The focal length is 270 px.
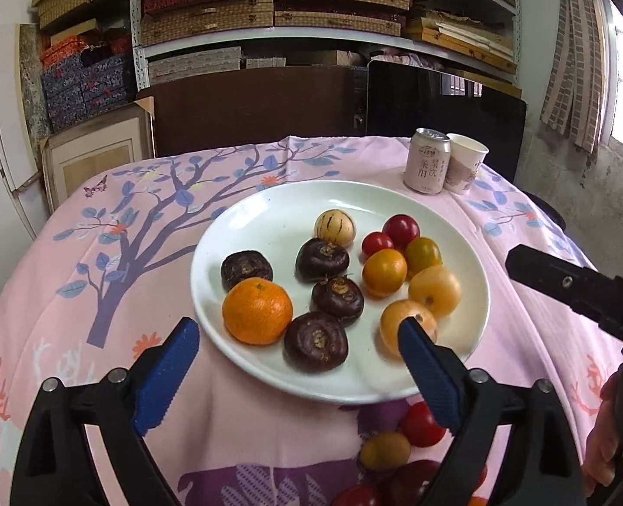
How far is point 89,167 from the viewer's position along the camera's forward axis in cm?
80.4

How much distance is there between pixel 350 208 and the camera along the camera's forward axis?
0.310 m

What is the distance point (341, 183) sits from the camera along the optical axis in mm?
316

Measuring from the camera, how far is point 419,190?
0.375 meters

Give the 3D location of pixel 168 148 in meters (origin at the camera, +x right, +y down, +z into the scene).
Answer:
(-0.577, -0.424, 0.916)

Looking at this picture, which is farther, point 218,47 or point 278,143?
point 218,47

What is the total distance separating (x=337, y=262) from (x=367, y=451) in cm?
14.7

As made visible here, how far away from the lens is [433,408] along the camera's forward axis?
7.4cm

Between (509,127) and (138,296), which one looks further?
(509,127)

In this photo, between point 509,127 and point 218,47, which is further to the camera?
point 509,127

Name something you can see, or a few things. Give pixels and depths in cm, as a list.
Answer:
- pink drink can (426, 160): 34.3 cm
- white plate (258, 206): 28.0 cm
- pale striped fruit (334, 227): 24.3 cm
- paper cup (466, 162): 34.0 cm
- orange mandarin (257, 311): 16.0 cm

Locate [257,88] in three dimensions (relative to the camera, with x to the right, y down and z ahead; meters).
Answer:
(-0.203, -0.635, 0.881)

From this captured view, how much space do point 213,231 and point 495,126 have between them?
142.7 cm

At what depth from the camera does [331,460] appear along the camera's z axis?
0.127m

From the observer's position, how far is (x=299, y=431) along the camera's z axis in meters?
0.141

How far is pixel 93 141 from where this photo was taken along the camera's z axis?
76.8 cm

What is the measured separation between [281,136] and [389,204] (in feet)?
2.768

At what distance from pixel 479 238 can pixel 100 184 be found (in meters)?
0.643
